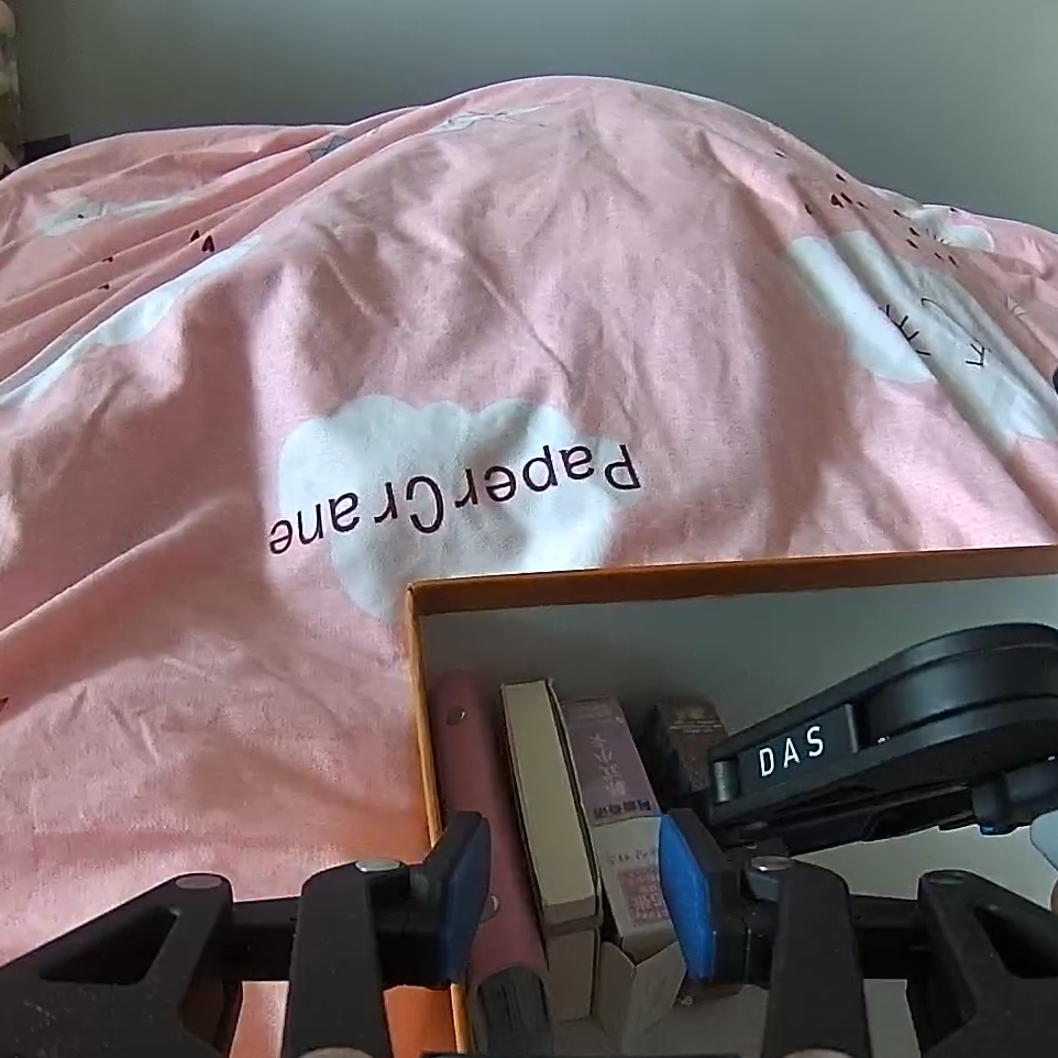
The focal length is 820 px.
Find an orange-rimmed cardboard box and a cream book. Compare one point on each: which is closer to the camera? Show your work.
Orange-rimmed cardboard box: pixel (755, 638), depth ~ 27.3 cm
Cream book: pixel (553, 826), depth ~ 21.8 cm
Depths: 21.8 < 27.3
Closer: cream book
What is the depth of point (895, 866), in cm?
30.4
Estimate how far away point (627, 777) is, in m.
0.253
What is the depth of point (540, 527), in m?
0.359
